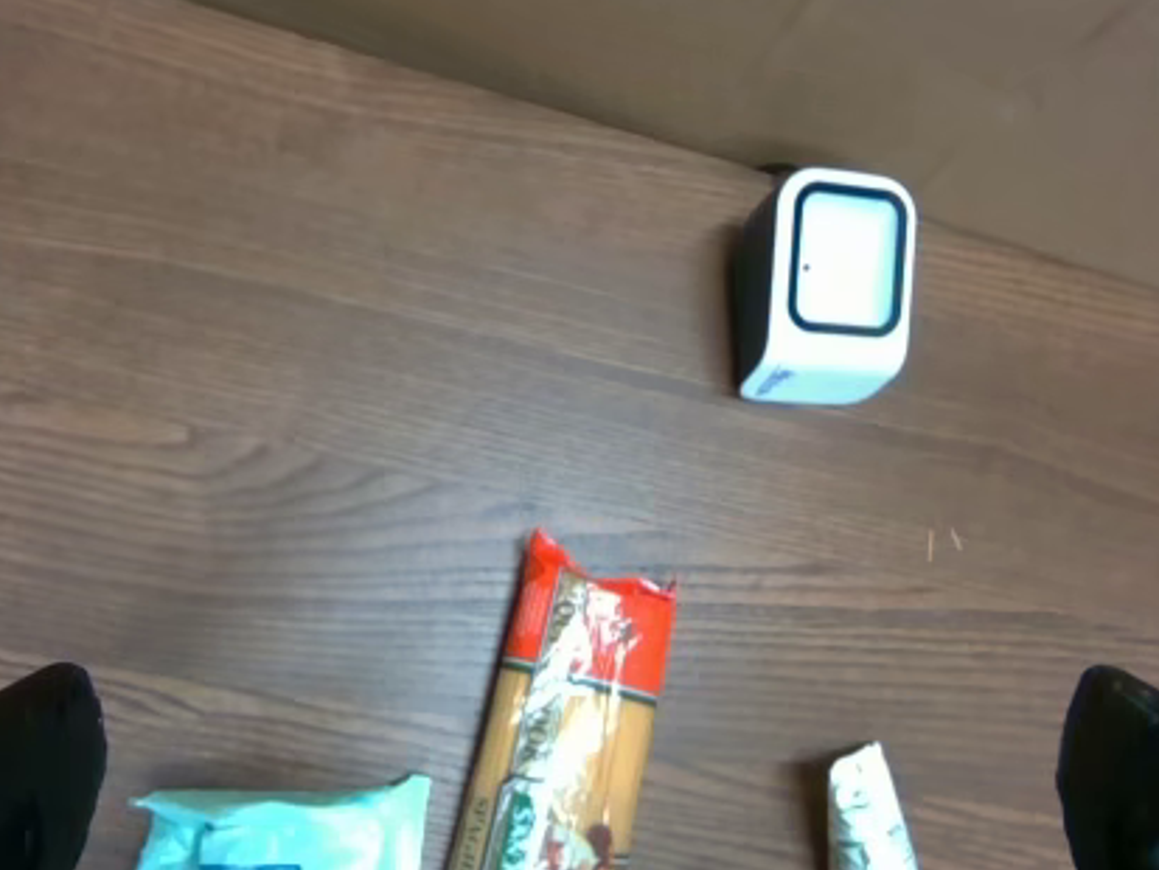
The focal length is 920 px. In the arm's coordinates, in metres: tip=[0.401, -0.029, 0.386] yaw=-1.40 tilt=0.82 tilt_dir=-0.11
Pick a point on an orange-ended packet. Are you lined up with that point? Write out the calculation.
Orange-ended packet: pixel (543, 843)
Where the gripper would land if it went straight down: (346, 701)
Error right in the picture ≈ 0.094 m
Error up in the picture ≈ -0.064 m
Picture right, in the arm's axes = (cos(yaw), sin(yaw)) = (cos(-1.40), sin(-1.40)) = (0.170, -0.985)
Picture up, in the arm's axes = (-sin(yaw), cos(yaw)) = (0.985, 0.170)
Move = error right · picture right + error up · picture up = 0.094 · (0.170, -0.985) + (-0.064) · (0.985, 0.170) = (-0.047, -0.103) m
Goal = tip + move = (0.401, -0.029) + (-0.047, -0.103) = (0.354, -0.132) m
Distance to move = √((-0.047)² + (-0.103)²) = 0.113 m
Lined up (within 0.02 m)? 0.113 ≥ 0.02, so no
